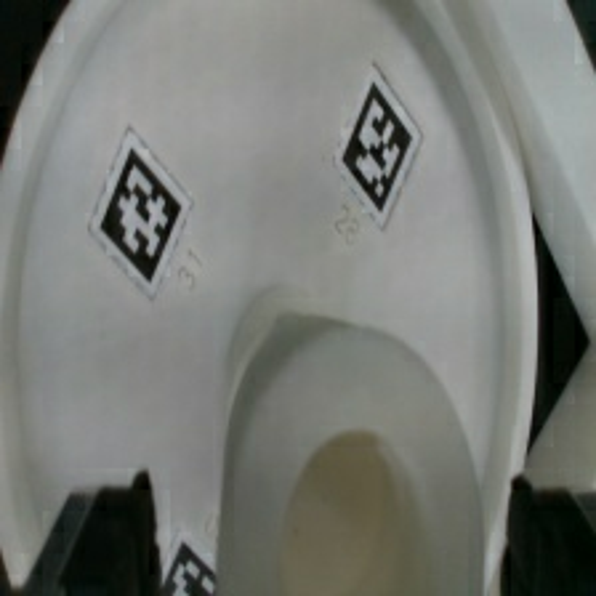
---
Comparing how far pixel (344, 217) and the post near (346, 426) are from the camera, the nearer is the post near (346, 426).
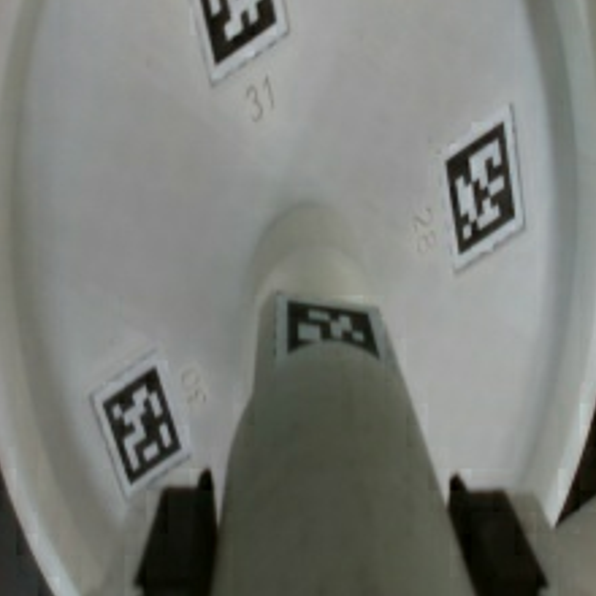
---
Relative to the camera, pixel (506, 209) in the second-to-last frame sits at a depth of 16 cm.
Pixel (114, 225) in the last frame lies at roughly 14 cm from the camera.
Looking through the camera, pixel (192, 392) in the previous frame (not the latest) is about 16 cm away.
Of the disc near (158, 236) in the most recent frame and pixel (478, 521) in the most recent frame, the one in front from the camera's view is pixel (478, 521) in the most recent frame.
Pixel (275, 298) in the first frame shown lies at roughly 16 cm from the camera.
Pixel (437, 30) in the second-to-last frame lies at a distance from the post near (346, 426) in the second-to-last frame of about 12 cm.
